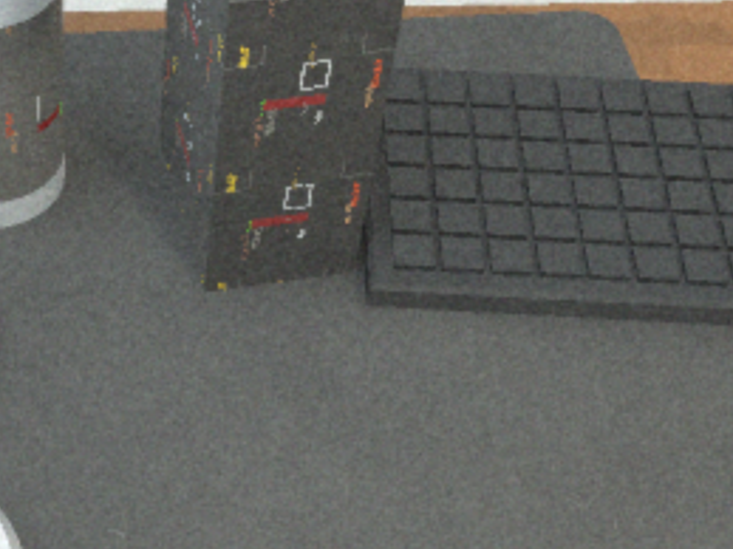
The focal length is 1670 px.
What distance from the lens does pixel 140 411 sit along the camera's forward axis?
621 millimetres

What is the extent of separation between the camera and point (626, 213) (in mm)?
697

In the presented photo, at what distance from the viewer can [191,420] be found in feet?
2.04

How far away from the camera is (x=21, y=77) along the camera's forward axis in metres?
0.62
